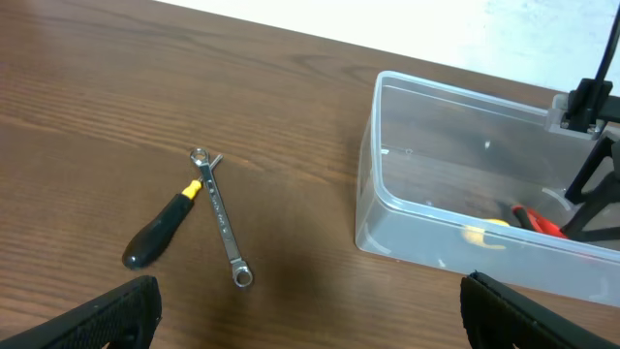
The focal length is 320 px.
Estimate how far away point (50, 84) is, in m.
0.402
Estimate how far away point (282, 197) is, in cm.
34.3
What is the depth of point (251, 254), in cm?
29.2
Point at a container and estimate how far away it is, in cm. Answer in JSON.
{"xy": [461, 155], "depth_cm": 40.9}
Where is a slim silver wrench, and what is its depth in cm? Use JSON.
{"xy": [199, 155], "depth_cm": 35.7}
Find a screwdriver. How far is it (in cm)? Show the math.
Pixel: (149, 242)
Edge pixels: (126, 267), (193, 199)
Apparent span = √((193 − 126)² + (267 − 199)²) = 95 px
True span ≈ 8.2 cm
Depth = focal length × true span / apparent span = 320 × 8.2 / 95 = 27.6 cm
